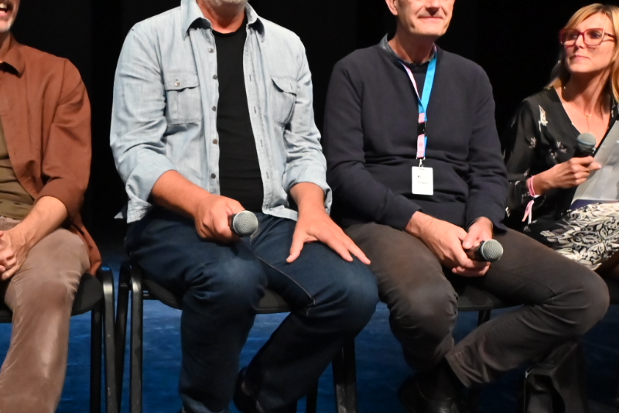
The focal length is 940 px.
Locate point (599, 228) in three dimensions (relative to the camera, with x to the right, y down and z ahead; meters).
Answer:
(0.78, 0.06, 2.64)

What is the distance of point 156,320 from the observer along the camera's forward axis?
3860mm

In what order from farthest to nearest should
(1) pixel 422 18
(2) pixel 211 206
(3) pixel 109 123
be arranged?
(3) pixel 109 123 > (1) pixel 422 18 > (2) pixel 211 206

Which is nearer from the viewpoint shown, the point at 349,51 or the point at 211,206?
the point at 211,206

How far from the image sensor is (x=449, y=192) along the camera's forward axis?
2676mm

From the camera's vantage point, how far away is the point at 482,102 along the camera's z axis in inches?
110

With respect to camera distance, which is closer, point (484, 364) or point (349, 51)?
point (484, 364)

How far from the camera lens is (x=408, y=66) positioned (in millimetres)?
2753

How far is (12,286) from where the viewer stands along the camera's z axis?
2094mm

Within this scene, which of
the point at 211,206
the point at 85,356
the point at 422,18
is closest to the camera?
the point at 211,206

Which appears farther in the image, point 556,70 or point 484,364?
point 556,70

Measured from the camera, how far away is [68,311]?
6.77 feet

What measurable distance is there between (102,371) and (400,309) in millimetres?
954

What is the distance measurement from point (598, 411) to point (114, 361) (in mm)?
1544

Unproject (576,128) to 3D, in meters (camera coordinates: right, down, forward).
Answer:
(0.81, -0.24, 2.95)

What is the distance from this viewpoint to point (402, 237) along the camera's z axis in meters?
2.49

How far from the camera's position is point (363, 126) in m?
2.67

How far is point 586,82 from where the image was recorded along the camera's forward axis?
303 centimetres

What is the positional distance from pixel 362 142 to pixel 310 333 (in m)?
0.63

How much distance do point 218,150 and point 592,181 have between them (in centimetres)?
111

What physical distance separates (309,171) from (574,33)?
1.02 m

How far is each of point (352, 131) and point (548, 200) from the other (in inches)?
25.1

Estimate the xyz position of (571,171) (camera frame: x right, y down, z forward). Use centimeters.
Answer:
(73, -10, 271)
